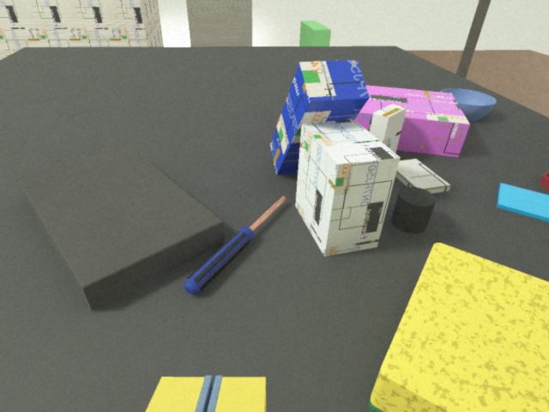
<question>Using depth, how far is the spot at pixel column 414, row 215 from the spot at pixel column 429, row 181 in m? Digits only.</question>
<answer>0.087</answer>
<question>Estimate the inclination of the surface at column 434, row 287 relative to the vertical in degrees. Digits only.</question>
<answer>90</answer>
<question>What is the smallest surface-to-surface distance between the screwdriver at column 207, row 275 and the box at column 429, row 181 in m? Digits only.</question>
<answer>0.130</answer>
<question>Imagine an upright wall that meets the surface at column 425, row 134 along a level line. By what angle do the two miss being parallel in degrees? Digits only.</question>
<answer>0</answer>
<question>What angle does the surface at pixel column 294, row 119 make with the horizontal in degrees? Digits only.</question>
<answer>90</answer>
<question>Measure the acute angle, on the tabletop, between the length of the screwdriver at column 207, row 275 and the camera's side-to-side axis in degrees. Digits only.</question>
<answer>60</answer>
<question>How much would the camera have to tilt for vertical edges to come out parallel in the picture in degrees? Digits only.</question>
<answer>35</answer>
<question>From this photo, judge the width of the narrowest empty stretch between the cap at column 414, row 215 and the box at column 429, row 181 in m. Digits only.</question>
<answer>0.034</answer>
